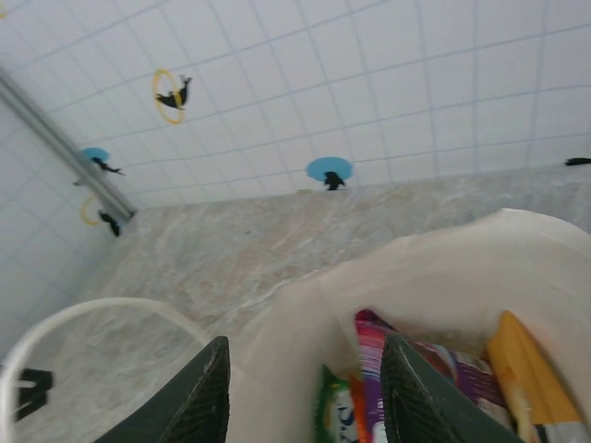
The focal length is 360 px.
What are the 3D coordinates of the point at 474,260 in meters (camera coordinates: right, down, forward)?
(0.108, 0.024, 0.222)

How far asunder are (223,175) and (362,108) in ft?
1.09

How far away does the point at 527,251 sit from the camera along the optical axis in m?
0.20

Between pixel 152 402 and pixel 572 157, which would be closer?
pixel 152 402

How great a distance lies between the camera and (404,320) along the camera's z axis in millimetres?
279

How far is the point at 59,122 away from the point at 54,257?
0.963 feet

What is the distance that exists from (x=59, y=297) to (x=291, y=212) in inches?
21.89

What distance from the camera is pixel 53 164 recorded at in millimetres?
790

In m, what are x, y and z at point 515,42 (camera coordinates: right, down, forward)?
(0.266, -0.220, 0.439)

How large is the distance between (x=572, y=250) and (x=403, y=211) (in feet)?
1.30

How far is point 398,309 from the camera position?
268mm

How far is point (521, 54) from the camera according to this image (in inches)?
17.63

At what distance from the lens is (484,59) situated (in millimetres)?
463

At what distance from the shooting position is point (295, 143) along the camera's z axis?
0.65 meters

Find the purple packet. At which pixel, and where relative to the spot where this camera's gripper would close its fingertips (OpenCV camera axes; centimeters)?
(372, 363), offset (4.5, 5.5, 13.5)

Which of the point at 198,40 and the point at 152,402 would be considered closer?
the point at 152,402

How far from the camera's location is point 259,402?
193 millimetres

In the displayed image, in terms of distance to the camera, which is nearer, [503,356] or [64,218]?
[503,356]
